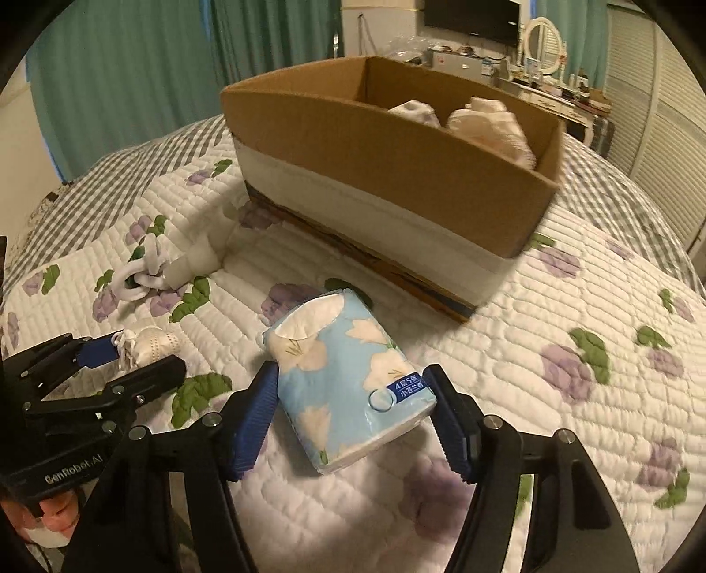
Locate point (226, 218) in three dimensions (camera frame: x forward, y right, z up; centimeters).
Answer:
(16.4, -8.4, 5.1)

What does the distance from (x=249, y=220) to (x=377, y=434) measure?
0.201m

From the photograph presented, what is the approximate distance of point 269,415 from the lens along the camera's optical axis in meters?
0.096

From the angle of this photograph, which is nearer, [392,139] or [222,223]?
[392,139]

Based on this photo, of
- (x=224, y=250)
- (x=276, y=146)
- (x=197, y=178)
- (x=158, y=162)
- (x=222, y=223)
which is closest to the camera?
(x=276, y=146)

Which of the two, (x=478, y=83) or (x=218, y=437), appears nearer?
(x=218, y=437)

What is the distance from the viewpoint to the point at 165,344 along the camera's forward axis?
135mm

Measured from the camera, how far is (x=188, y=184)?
0.864 feet

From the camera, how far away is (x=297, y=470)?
0.102m

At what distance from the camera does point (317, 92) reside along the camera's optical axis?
7.97 inches

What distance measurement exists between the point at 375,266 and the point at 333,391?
9.7cm

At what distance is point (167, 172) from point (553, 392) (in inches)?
19.17

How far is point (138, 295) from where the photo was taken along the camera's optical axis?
17.4cm

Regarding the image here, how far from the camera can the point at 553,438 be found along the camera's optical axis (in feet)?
0.201

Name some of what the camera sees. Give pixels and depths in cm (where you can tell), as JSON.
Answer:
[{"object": "flowered quilt", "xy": [596, 308]}, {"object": "cardboard box", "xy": [397, 145], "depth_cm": 9.8}, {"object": "blue flowered tissue pack", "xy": [348, 374], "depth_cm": 9.8}]

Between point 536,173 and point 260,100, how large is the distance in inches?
5.63

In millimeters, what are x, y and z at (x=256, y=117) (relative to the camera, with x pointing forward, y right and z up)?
(131, -57, 107)

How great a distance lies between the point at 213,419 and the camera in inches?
2.81
